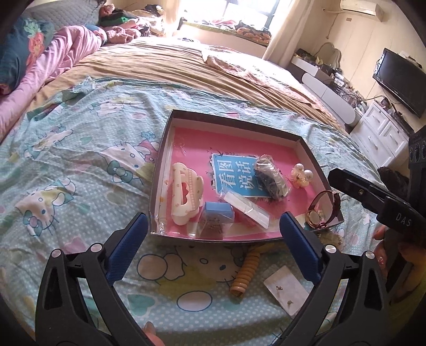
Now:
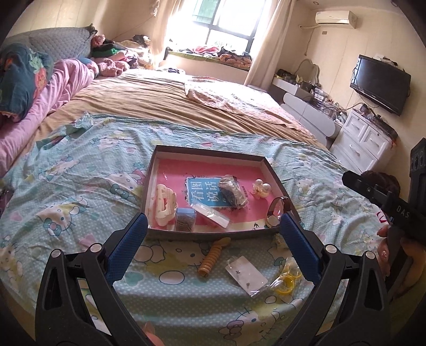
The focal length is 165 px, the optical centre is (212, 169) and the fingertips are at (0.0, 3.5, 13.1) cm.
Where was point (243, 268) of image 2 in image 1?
[285, 283]
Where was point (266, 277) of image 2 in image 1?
[308, 291]
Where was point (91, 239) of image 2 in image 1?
[78, 244]
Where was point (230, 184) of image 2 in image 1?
[271, 167]
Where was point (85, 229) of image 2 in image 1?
[71, 229]
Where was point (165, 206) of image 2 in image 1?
[185, 197]
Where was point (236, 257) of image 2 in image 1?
[276, 267]
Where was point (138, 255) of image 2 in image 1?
[145, 270]
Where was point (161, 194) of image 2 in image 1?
[179, 178]
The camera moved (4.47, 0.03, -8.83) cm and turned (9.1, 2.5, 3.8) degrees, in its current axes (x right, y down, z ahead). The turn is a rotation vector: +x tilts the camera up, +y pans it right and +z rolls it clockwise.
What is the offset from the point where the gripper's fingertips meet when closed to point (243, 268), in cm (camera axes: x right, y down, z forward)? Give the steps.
Match in image 1: (285, 283)
Lens distortion: too large to triangulate
Depth: about 22.0 cm
Right of the camera: about 4.8 cm
Down from the camera: about 15.4 cm
From the fingertips = (right, down, depth) - fingertips = (4.8, 15.4, 22.0) - (0.0, 3.5, 13.1) = (4.8, 11.9, 8.9) cm
If I closed now, would that point be between the fingertips? no
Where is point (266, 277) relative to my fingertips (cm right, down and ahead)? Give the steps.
Match in image 1: (308, 291)
Lens distortion: too large to triangulate
Depth: about 21.4 cm
Right of the camera: about 8.7 cm
Down from the camera: about 17.5 cm
From the fingertips = (right, down, depth) - fingertips = (8.7, 17.5, 21.4) - (0.0, 3.5, 13.1) = (8.7, 14.0, 8.3) cm
If I closed now, would that point be between the fingertips? no
